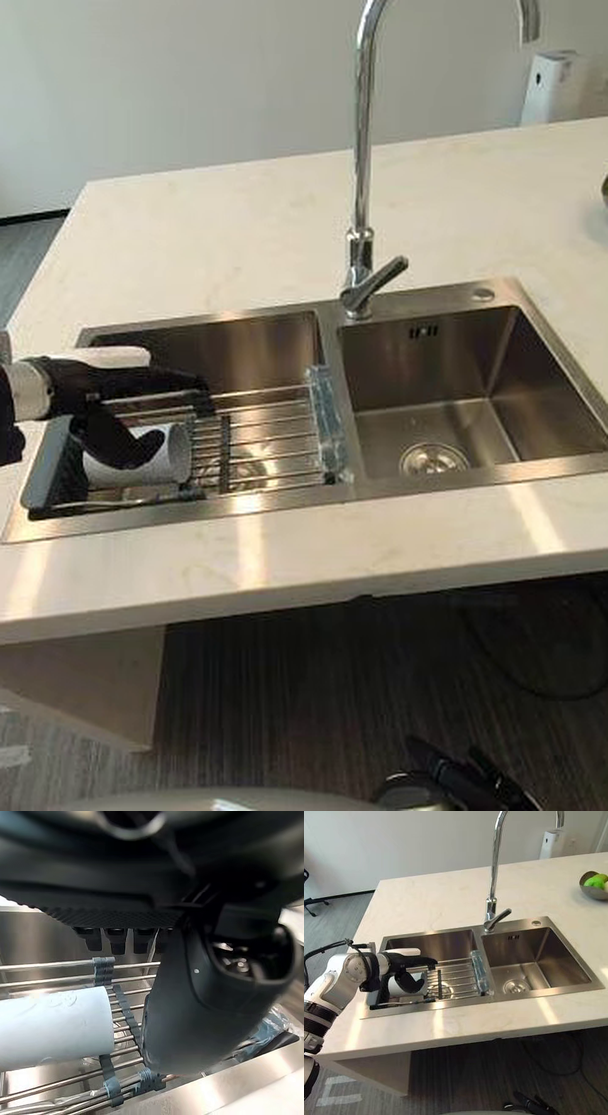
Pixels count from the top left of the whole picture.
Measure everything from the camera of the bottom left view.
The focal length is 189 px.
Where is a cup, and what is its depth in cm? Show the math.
Pixel: (47, 1029)
Edge pixels: (43, 994), (55, 1062)
Apparent size = √((55 − 43)² + (1062 − 994)²) = 69 px
Physical size ≈ 7.2 cm
Distance from the camera = focal length × physical size / apparent size = 189 × 7.2 / 69 = 19.7 cm
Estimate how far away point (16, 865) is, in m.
0.04
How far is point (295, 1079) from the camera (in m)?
0.20
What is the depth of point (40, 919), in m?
0.37
